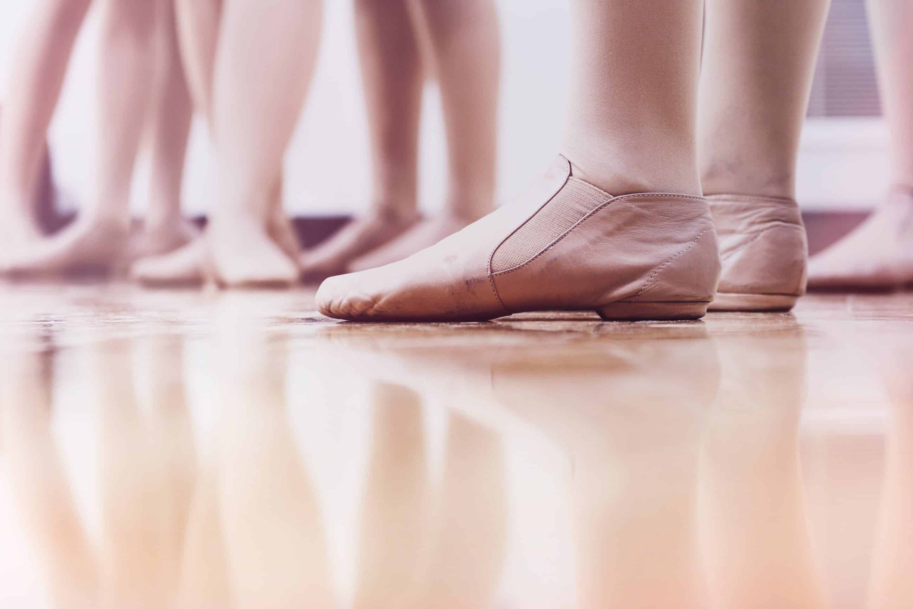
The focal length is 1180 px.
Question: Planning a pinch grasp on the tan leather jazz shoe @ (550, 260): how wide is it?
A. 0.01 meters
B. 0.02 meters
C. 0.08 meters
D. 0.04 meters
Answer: C

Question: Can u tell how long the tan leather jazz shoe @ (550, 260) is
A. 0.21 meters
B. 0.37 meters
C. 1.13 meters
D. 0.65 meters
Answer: A

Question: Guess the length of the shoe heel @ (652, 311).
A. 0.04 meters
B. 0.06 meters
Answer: B

